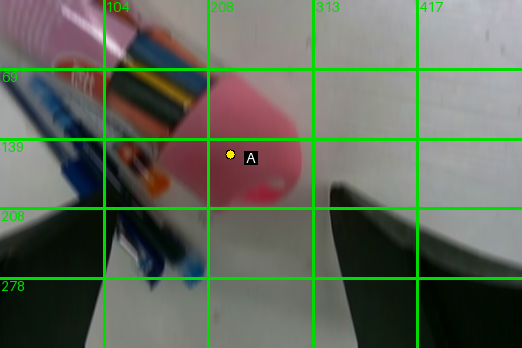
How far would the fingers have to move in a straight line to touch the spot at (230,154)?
I'd put it at 0.030m.
